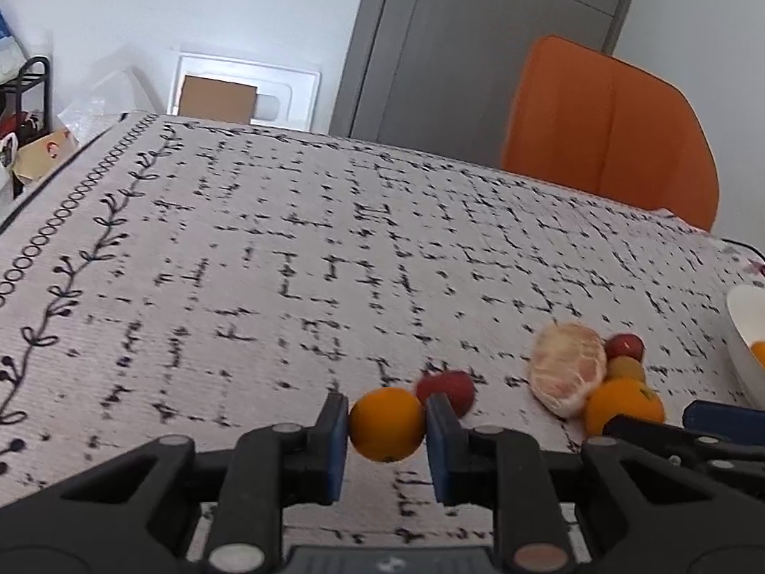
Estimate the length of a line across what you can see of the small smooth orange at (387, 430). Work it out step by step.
Actual size ≈ 2.0 cm
Opposite edges: (387, 387), (387, 461)
Size in pixels = 461 - 387 = 74 px
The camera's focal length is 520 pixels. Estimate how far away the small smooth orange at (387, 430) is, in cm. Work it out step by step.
Depth = focal length * actual size / size in pixels = 520 * 2.0 / 74 = 14.1 cm
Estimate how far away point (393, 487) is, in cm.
18.0
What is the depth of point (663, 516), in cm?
6.3
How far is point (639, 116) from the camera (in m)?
0.79
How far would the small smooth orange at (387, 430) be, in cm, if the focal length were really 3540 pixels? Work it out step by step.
Depth = focal length * actual size / size in pixels = 3540 * 2.0 / 74 = 95.7 cm
